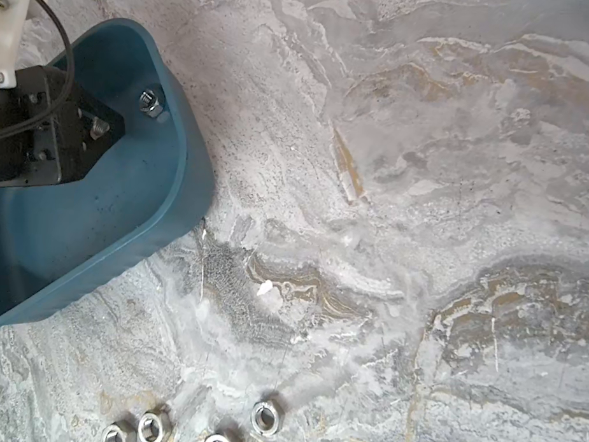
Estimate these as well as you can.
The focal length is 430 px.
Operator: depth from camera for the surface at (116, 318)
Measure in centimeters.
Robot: 33.2 centimeters
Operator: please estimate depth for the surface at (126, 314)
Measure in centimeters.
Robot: 32.9 centimeters
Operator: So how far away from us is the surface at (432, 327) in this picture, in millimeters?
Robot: 265 millimeters
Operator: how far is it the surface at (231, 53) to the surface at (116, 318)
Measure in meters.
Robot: 0.223 meters
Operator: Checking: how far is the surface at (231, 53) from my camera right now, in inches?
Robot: 13.6 inches
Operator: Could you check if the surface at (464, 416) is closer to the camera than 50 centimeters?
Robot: yes
